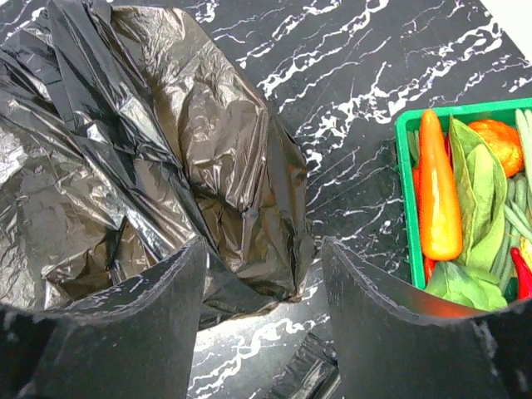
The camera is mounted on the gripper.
In an image editor, if I drag the green leaf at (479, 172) horizontally until it overlaps the gripper, which direction, right or left, do I drag?
Left.

If you cut the picture in two and binned the half with the green leaf, which half, right or left, did you bin?
Right.

